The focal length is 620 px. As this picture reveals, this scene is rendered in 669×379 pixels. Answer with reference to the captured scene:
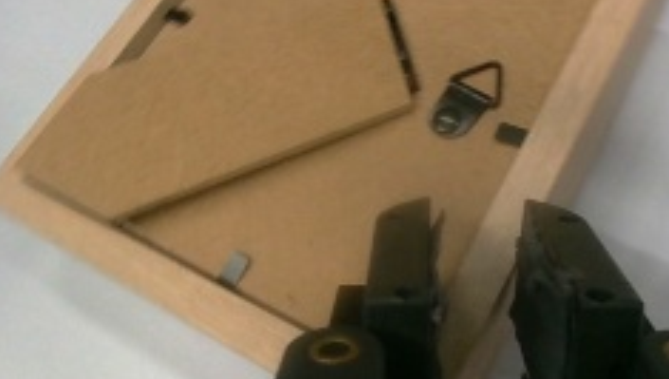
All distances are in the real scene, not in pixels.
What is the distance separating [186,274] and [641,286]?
0.091 m

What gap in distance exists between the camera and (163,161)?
13.3 cm

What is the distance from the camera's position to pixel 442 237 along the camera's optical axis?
105mm

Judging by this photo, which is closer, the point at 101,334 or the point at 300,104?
the point at 300,104

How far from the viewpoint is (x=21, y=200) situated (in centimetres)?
14.3

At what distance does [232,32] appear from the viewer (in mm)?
156

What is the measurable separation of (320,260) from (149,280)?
0.103ft

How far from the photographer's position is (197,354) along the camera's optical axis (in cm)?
15.1

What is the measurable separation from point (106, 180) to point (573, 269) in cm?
9.7

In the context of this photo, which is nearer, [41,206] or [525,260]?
[525,260]

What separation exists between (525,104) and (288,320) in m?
0.059

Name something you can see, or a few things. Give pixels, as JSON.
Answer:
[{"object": "small metal hanger", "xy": [468, 98]}]

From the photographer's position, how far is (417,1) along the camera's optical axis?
5.64 inches

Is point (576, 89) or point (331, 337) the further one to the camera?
point (576, 89)

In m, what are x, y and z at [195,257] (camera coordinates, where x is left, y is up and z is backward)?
(0.026, -0.013, -0.122)

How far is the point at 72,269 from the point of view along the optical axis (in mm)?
176

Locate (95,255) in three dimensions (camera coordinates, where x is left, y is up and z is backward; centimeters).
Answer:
(4.5, -1.3, -12.5)

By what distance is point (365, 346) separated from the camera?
7.1 centimetres
